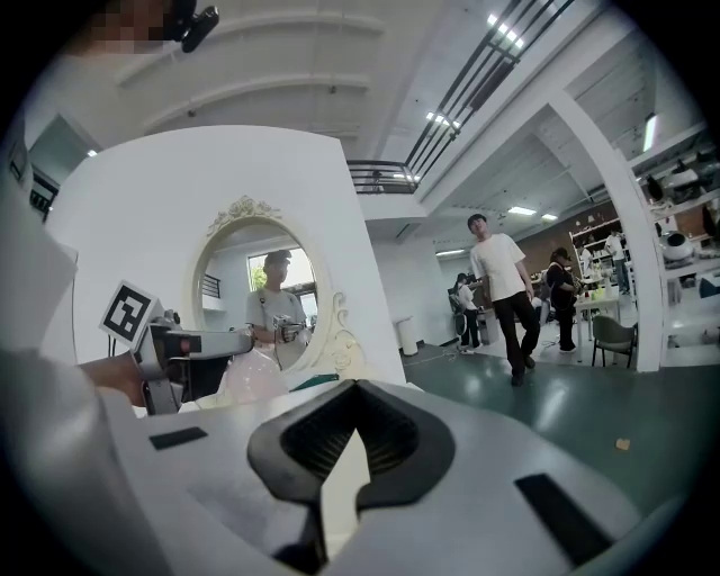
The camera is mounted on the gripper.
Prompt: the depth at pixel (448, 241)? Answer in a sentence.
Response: From the lens, pixel (448, 241) is about 4.10 metres away.

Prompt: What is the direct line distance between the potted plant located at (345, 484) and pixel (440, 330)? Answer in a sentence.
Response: I don't see any potted plant in this image.

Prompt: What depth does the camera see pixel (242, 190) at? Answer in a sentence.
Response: Measured from the camera, pixel (242, 190) is 0.53 metres away.

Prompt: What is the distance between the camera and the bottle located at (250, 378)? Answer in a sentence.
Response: Relative to the camera, the bottle located at (250, 378) sits at a depth of 0.18 metres.

